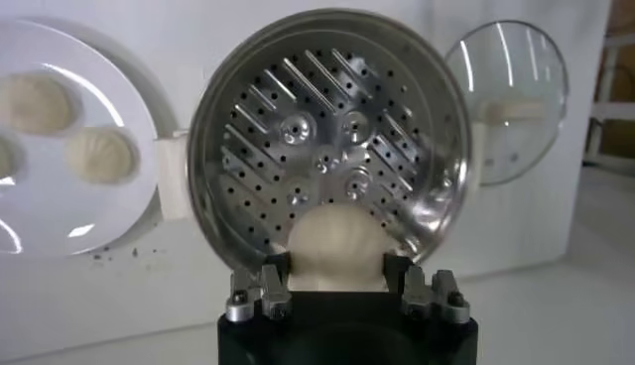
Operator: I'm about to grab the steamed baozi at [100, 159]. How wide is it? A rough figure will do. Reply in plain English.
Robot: The width of the steamed baozi at [100, 159] is 9 centimeters.
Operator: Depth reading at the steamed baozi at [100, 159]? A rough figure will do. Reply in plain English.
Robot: The scene depth at the steamed baozi at [100, 159] is 46 centimeters.
